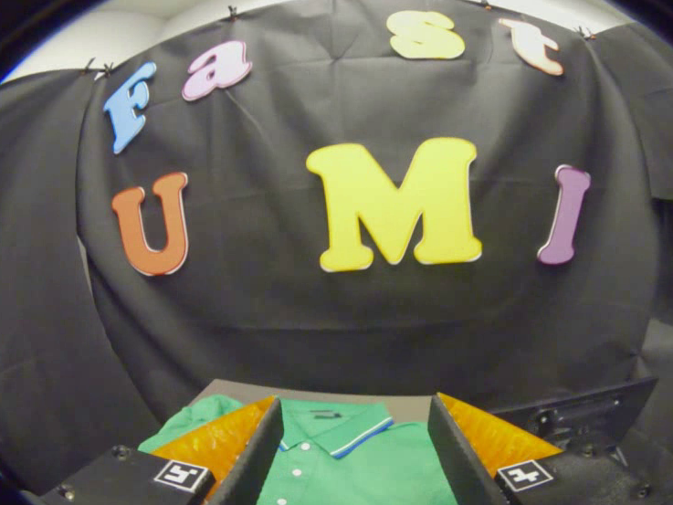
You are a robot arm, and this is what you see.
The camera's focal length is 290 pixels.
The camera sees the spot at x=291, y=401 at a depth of 14.2 inches.
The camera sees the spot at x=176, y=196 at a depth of 26.9 inches.
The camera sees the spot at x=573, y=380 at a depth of 23.8 inches.
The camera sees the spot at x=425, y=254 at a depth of 24.3 inches.
